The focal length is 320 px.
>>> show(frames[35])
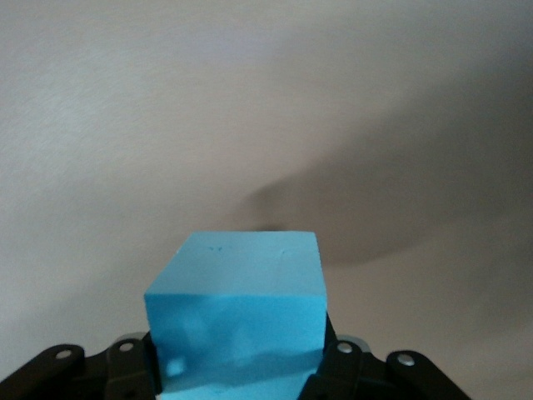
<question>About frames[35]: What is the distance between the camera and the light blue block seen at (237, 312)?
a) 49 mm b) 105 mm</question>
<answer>b</answer>
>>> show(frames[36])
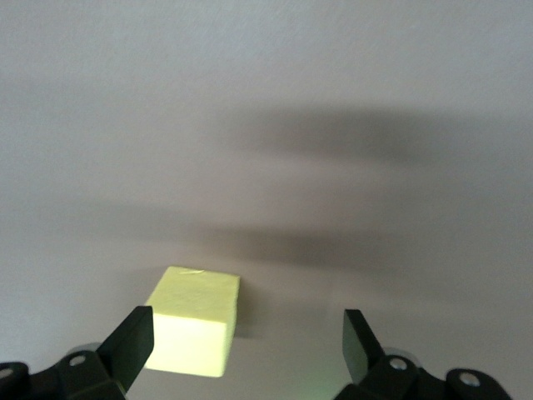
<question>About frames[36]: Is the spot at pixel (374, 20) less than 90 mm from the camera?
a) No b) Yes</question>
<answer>a</answer>
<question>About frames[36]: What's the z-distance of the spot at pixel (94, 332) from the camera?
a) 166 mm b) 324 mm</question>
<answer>b</answer>
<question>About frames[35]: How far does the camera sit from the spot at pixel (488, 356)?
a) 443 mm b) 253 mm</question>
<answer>b</answer>
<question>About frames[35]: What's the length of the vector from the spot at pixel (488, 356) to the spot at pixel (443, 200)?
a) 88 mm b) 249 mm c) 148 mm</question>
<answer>c</answer>
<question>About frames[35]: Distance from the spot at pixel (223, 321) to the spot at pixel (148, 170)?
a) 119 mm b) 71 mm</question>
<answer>a</answer>
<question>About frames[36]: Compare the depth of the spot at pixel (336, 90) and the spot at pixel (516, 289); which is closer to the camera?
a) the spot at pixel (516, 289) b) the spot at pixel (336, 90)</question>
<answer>b</answer>
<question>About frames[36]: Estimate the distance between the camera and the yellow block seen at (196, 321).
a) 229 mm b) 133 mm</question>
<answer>a</answer>
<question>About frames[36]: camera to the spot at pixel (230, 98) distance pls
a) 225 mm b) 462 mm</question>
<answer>a</answer>
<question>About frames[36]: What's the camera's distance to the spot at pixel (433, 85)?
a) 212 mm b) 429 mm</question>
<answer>a</answer>
